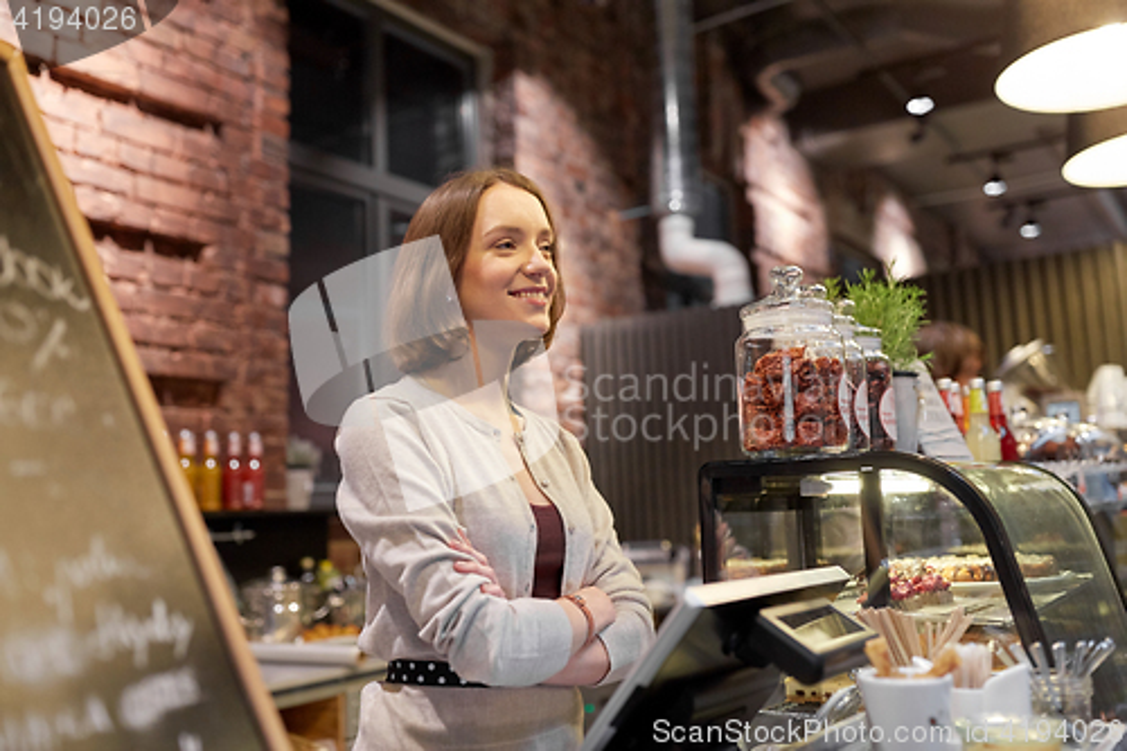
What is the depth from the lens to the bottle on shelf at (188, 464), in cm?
308.6
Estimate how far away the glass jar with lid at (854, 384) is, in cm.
143.5
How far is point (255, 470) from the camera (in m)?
3.264
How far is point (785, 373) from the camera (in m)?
1.427
